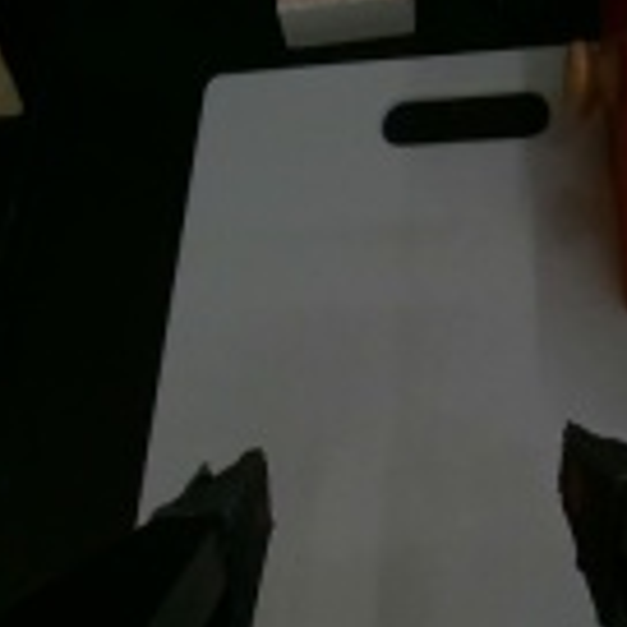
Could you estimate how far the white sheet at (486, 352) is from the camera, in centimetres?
about 30.1 cm

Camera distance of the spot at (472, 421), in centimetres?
about 28.9 cm

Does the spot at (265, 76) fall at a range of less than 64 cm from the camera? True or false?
true

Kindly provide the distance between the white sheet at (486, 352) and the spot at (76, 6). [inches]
about 12.3 in

